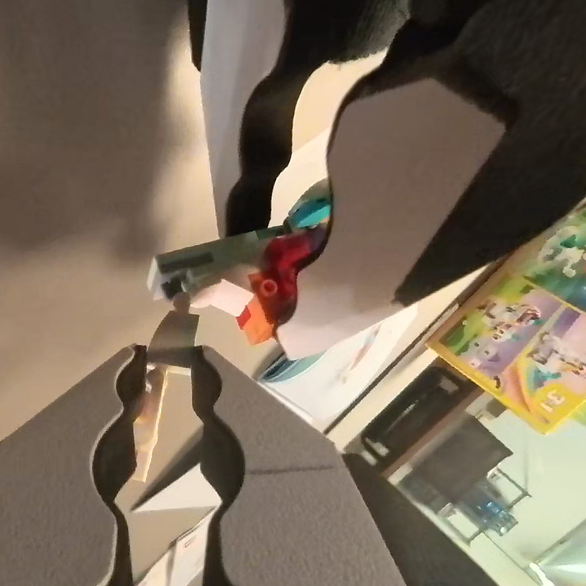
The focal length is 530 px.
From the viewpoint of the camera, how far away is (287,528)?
7.6 centimetres

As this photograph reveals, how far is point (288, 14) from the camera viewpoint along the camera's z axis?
0.358ft

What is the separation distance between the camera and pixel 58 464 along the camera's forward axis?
8.2cm

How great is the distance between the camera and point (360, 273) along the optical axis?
0.12 m

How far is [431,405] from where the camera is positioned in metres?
3.12

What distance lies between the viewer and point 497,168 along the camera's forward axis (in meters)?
0.09

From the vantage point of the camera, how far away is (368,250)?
11.4 cm
